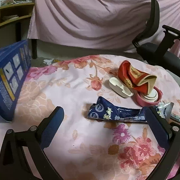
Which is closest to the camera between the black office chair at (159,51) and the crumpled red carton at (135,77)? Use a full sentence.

In this photo, of the black office chair at (159,51) and the crumpled red carton at (135,77), the one closer to the camera is the crumpled red carton.

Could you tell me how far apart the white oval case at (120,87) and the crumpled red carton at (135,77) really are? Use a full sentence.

The 3D distance between the white oval case at (120,87) and the crumpled red carton at (135,77) comes to 49 millimeters.

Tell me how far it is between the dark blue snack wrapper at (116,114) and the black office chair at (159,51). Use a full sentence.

A straight line from the dark blue snack wrapper at (116,114) to the black office chair at (159,51) would be 544 millimeters long.

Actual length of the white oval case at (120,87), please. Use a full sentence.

In the real world, the longest dimension of the white oval case at (120,87) is about 58 millimeters.

